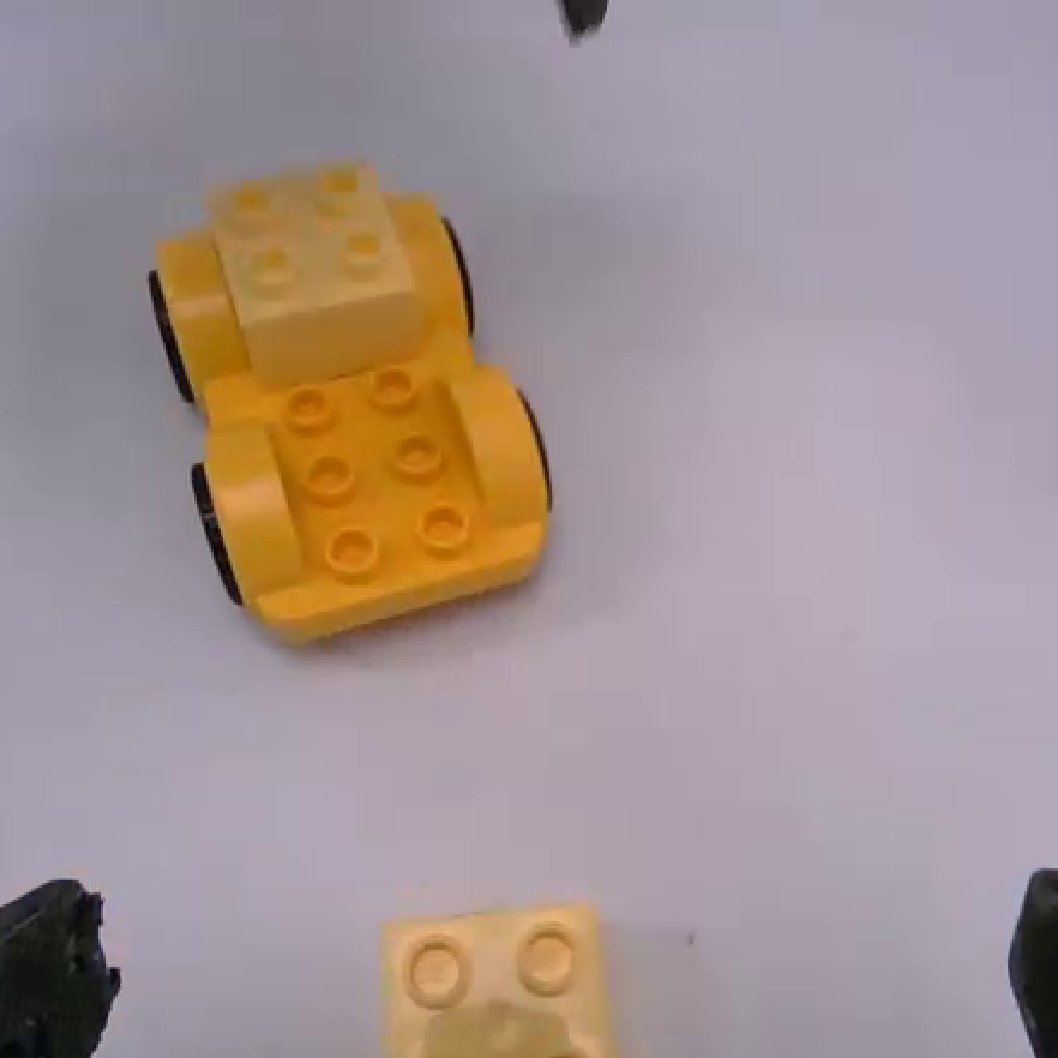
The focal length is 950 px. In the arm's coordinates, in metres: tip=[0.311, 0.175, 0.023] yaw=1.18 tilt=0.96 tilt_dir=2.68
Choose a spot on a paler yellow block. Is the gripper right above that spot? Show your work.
Paler yellow block: at (497, 1032)
Going straight down, the gripper lands at: (530, 983)
Offset right in the picture ≈ -0.005 m
Offset up in the picture ≈ -0.006 m
Picture right, in the arm's axes = (cos(yaw), sin(yaw)) = (cos(1.18), sin(1.18)) = (0.381, 0.925)
Picture up, in the arm's axes = (-sin(yaw), cos(yaw)) = (-0.925, 0.381)
Move = offset right × picture right + offset up × picture up = -0.005 × (0.381, 0.925) + (-0.006) × (-0.925, 0.381) = (0.004, -0.007) m
Target = tip + move = (0.311, 0.175) + (0.004, -0.007) = (0.315, 0.168) m
Length of the move = √(0.004² + (-0.007)²) = 0.008 m
Lined up (within 0.02 m)? 0.008 < 0.02, so yes
